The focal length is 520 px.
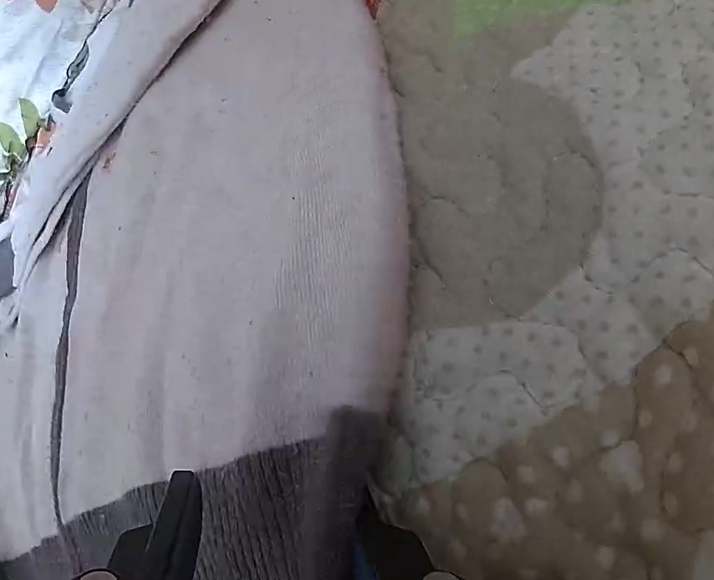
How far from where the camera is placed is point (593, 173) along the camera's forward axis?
100 millimetres

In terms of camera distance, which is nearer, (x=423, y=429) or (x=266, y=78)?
(x=423, y=429)

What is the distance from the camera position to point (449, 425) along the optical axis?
0.350ft

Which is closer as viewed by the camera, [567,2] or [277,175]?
[567,2]

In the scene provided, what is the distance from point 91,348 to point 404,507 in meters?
0.186

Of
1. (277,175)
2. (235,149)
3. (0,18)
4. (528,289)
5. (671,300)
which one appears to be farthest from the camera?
(0,18)

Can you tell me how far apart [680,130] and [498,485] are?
0.083 meters

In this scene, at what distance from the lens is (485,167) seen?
0.118 m

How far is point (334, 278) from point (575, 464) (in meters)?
0.074

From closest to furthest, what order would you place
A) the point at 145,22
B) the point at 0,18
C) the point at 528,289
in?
the point at 528,289 < the point at 145,22 < the point at 0,18

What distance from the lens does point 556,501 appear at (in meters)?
0.088

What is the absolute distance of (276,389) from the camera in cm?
13.5

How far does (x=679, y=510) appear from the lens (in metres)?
0.071

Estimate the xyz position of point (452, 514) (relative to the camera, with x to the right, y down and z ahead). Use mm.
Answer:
(22, 47, 101)

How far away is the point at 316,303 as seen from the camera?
13.4 cm

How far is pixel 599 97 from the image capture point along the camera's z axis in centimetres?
10.2

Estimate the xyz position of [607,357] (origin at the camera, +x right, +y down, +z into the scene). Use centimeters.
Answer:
(4.8, 1.1, 8.9)

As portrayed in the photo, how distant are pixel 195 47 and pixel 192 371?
182 mm

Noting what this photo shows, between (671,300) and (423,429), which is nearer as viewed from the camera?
(671,300)

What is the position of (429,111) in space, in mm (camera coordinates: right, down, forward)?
(21, -49, 135)

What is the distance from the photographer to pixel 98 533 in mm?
179

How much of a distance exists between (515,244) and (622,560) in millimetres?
67

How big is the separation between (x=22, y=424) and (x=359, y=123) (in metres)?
0.301
